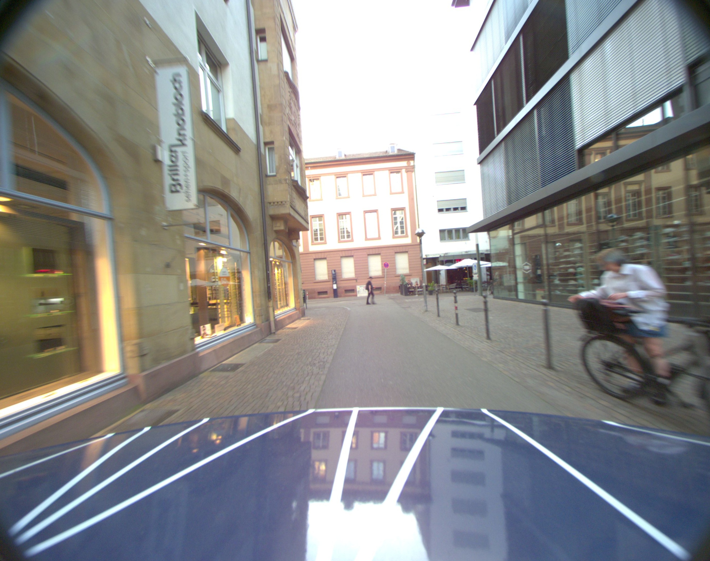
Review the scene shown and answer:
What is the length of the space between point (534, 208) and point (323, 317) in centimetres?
961

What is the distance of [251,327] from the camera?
23.1 feet

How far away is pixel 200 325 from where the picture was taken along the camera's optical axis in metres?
5.26

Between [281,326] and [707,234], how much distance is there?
10779mm

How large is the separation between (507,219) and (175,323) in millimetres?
12330

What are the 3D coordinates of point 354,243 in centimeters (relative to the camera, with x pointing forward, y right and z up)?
(2514, -25, 397)

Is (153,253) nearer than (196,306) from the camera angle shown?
Yes

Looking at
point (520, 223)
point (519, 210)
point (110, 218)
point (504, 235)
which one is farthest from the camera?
point (504, 235)

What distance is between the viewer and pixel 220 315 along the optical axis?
6.55 m

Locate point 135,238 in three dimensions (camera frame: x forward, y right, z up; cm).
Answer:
(342, -303, 62)

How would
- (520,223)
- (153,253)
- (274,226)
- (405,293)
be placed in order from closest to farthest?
(153,253) < (274,226) < (520,223) < (405,293)

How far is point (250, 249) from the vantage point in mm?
7113

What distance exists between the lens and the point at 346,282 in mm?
25002

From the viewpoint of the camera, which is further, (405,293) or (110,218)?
(405,293)

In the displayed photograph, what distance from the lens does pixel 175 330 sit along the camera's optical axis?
399cm

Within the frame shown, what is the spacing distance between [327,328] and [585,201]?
931 cm

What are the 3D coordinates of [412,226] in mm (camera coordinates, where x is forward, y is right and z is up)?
(24647, 5524, 5631)

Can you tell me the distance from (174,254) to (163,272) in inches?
17.2

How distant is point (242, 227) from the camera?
6781 mm

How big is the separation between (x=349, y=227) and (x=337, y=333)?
60.3 feet

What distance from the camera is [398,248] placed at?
24732 mm

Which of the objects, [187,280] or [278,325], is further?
[278,325]

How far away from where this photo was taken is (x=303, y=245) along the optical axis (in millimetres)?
25092
